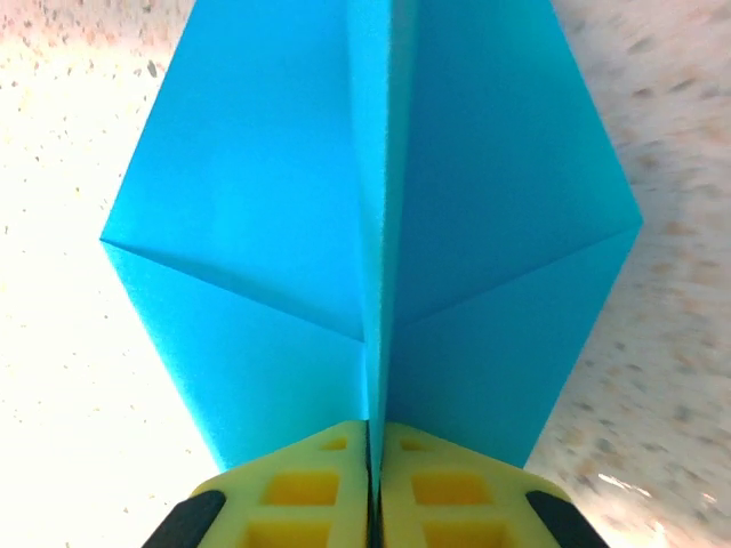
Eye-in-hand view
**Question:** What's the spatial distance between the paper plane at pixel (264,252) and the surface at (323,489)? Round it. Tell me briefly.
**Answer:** That's roughly 4 centimeters.

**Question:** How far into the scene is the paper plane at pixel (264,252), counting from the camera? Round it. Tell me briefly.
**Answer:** It's 9 centimeters away.

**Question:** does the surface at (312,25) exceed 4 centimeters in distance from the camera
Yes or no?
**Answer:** yes

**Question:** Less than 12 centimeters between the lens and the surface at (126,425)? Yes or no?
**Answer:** no

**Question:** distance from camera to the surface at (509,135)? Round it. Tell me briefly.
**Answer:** The depth is 8 centimeters.

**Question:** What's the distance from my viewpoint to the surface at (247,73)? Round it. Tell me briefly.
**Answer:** The depth is 8 centimeters.

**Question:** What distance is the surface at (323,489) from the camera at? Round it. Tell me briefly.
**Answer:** I'd estimate 7 centimeters.

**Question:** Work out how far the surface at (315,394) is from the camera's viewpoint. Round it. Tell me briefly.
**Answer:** 9 centimeters or so.

